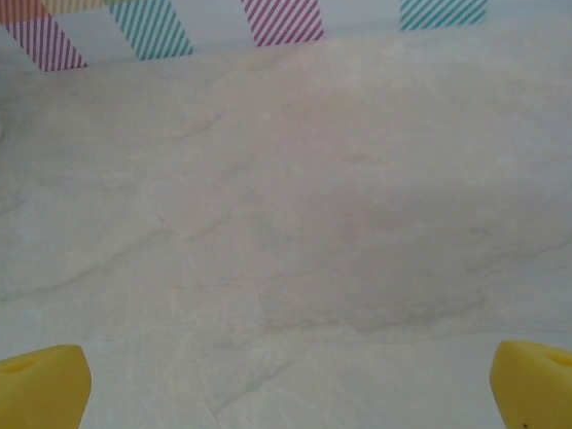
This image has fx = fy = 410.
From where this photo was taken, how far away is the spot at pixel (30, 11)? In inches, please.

~20.4 inches

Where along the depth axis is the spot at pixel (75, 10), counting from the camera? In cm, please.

~50.6 centimetres

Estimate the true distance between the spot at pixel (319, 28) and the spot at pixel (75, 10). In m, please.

~0.312 metres

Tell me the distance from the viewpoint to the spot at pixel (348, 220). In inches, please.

~13.1 inches

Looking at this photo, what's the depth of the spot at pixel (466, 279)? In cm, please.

~28.3 centimetres

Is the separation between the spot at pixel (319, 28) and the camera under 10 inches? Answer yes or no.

no

